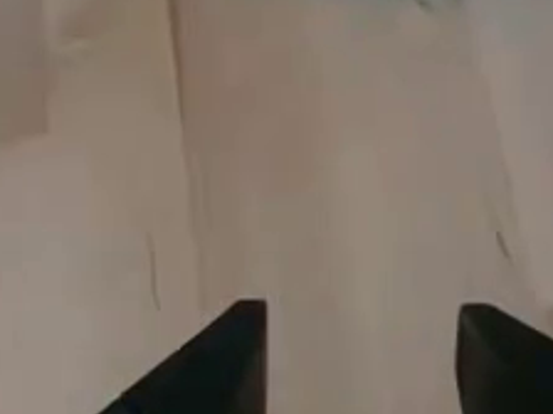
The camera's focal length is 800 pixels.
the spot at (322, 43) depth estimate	250 millimeters.
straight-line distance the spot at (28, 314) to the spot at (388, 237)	116 millimeters.
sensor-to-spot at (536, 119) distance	223 millimeters.
